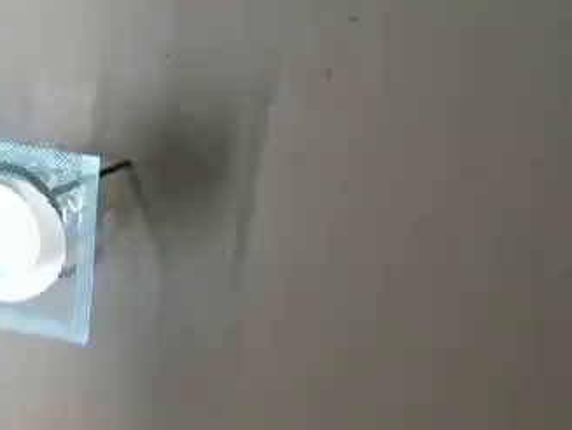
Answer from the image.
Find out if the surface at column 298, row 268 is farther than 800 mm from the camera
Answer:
No
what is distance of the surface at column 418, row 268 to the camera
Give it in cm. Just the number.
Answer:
57
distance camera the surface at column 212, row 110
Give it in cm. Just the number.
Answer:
54
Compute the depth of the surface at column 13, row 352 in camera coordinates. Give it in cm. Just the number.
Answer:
57
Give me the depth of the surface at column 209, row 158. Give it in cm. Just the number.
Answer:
55
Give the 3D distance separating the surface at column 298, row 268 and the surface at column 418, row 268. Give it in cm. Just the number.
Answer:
10
